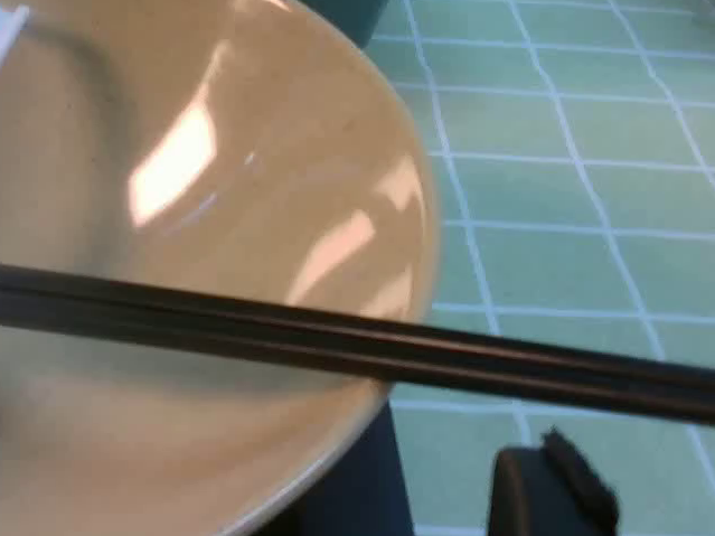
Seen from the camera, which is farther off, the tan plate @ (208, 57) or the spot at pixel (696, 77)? the spot at pixel (696, 77)
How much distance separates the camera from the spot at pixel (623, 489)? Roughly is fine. 274 mm
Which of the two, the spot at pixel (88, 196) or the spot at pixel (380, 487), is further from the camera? the spot at pixel (88, 196)
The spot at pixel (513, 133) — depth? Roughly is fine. 393 mm
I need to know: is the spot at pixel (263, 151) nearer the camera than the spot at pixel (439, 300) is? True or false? true
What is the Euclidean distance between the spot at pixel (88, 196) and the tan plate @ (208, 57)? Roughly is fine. 51 mm
